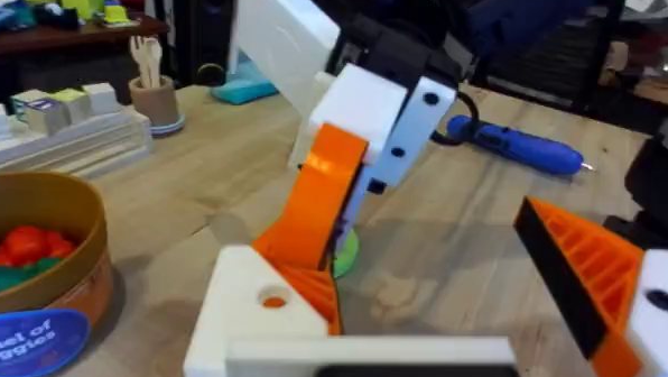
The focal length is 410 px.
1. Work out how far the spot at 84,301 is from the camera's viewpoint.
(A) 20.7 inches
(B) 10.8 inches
(B) 10.8 inches
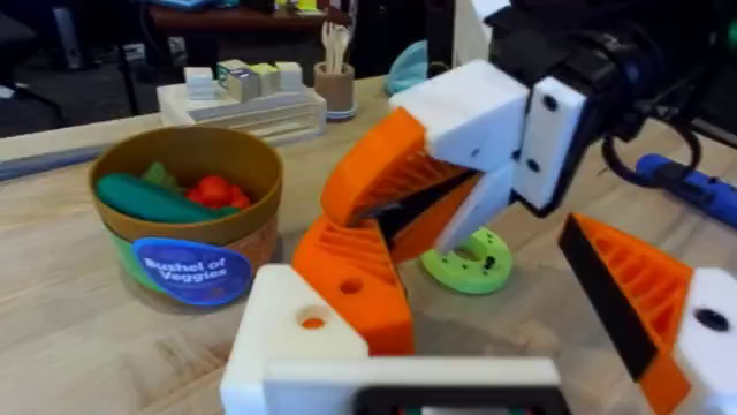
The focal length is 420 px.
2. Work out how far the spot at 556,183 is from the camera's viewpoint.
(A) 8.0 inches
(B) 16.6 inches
(A) 8.0 inches
